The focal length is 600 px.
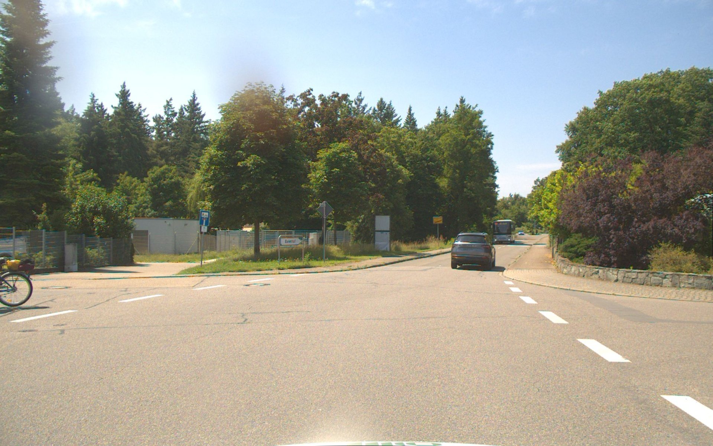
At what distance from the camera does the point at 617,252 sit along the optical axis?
2107cm

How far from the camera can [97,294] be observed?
14.8 m

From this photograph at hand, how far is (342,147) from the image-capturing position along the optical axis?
1527 inches

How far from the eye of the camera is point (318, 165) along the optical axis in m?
40.3

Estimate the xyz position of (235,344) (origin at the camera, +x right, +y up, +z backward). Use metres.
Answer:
(-1.65, -1.56, -7.82)

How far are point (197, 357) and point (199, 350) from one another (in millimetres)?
423

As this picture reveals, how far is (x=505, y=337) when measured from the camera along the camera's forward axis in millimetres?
8575

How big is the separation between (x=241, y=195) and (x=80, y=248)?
27.5 feet

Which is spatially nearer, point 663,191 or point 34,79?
point 663,191

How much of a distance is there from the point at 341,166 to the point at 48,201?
16860 mm

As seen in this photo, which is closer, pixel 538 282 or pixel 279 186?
pixel 538 282

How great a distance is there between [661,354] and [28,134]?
28383mm

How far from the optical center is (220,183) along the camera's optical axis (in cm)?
3260

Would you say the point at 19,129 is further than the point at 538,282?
Yes

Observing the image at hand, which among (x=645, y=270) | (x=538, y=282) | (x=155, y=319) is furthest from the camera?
(x=538, y=282)

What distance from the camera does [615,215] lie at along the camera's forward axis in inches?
865

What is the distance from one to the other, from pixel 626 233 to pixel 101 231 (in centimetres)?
2679

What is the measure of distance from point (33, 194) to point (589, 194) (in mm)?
24068

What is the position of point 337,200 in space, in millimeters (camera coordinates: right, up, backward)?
(-1583, 1167, -38858)

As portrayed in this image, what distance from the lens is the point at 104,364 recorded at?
681cm

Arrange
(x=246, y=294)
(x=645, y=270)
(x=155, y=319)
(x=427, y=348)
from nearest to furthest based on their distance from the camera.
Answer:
(x=427, y=348) < (x=155, y=319) < (x=246, y=294) < (x=645, y=270)

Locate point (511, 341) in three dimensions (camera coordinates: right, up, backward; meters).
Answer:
(2.05, -1.60, -8.24)

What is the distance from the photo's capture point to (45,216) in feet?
82.8
